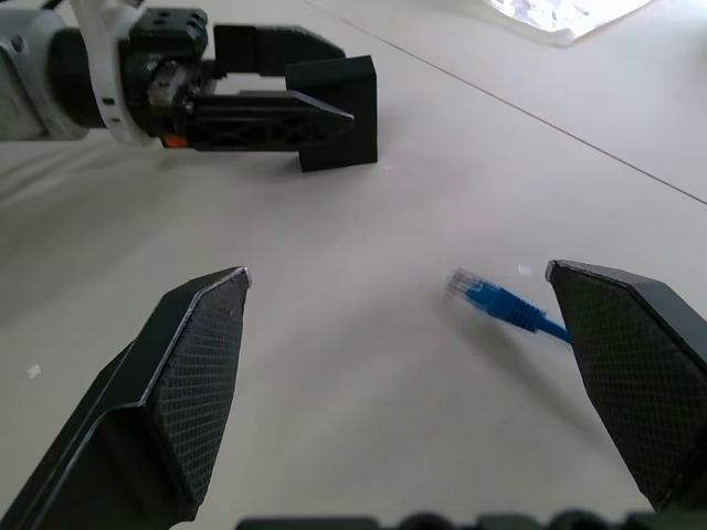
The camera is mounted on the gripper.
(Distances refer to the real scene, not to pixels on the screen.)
From pixel (572, 123) to pixel (621, 433) it is 8.7 inches.
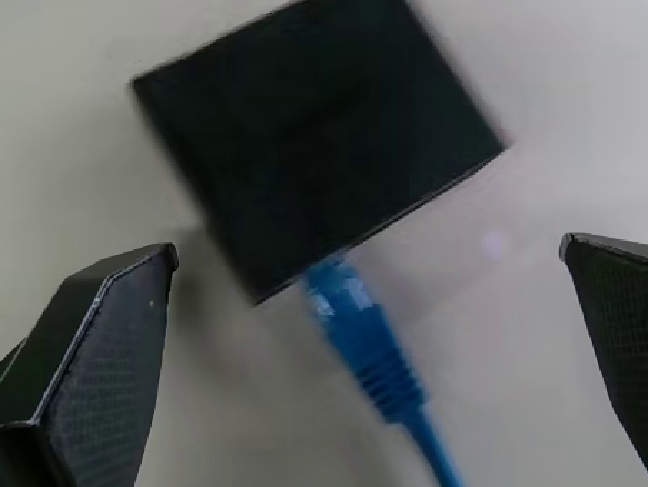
From the small black box at (315, 131) to pixel (352, 46) it is 0.8 inches.
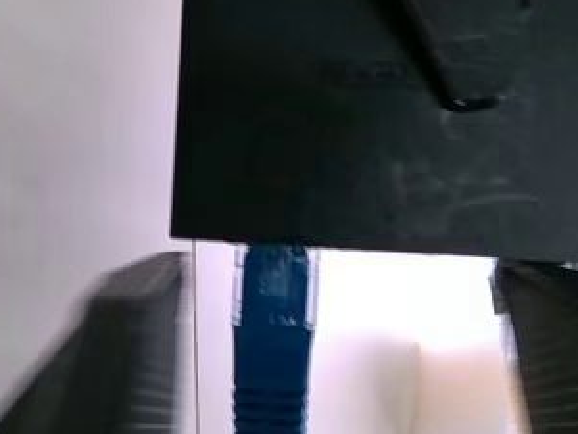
From the small black box at (400, 83) to pixel (463, 194) it is 0.6 inches.
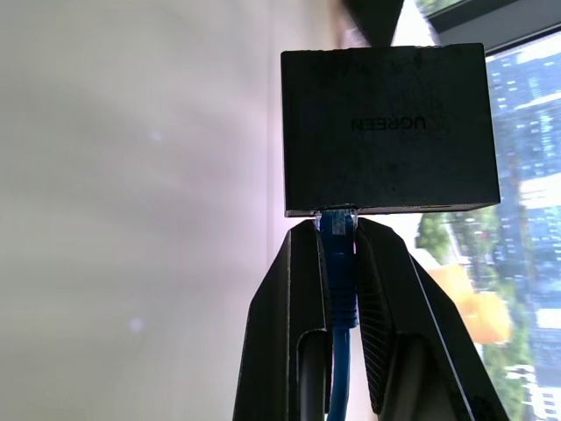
From pixel (338, 79) to pixel (364, 325) it is 2.6 inches.
